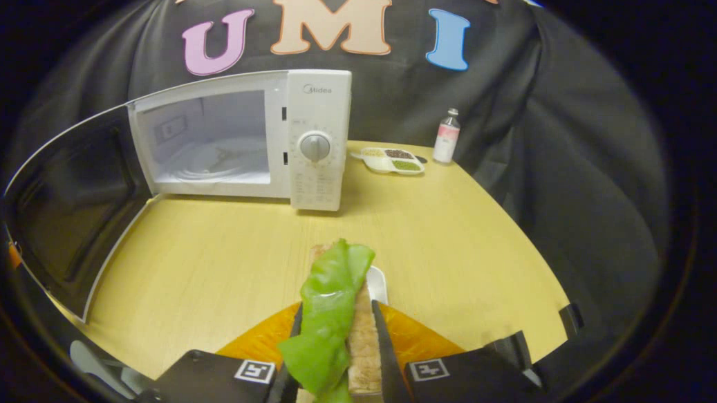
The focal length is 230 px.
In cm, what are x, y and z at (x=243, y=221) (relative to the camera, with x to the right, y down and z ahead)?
(-19.3, 3.6, 33.4)

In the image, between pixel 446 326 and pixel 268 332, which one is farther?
pixel 446 326

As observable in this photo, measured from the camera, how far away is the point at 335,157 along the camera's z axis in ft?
1.019

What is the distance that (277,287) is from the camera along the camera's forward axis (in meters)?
0.239

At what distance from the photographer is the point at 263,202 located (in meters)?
0.389

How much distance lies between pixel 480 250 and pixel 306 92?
15.52 inches

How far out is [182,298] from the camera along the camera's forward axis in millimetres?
186

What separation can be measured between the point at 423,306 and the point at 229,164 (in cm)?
46.0

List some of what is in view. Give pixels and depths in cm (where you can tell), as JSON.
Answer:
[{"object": "microwave", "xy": [254, 137], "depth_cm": 49.3}, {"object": "small white tray", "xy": [376, 283]}, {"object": "small bottle", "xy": [446, 145], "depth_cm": 62.2}, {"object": "sandwich", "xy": [337, 321], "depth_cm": 9.2}, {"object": "divided dish", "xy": [393, 162], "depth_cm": 59.2}]

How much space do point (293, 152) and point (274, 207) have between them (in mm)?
138

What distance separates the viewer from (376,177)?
52.5 centimetres

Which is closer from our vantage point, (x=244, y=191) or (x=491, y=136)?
(x=244, y=191)

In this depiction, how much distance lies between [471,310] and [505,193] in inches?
32.55

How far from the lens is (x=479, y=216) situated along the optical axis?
0.443 metres

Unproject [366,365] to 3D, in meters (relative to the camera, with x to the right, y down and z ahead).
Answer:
(0.006, 0.083, 0.074)

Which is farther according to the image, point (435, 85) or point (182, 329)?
point (435, 85)

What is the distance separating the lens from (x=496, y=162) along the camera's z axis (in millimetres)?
829

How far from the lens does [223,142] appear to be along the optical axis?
1.492ft
